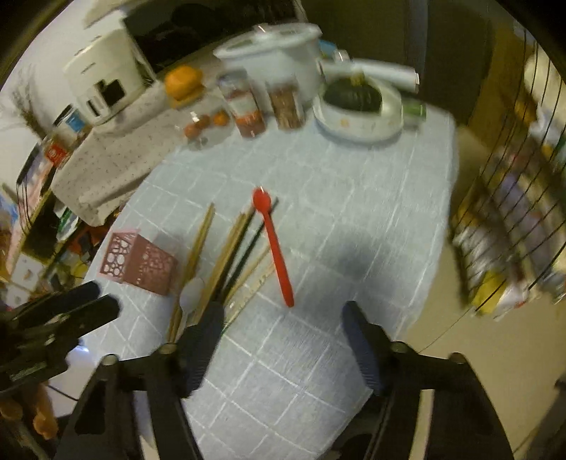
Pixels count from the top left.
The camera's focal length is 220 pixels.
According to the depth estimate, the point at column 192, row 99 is 0.33 m from the camera.
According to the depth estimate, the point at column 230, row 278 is 0.30 m from the camera.
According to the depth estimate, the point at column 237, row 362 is 0.25 m from the camera.
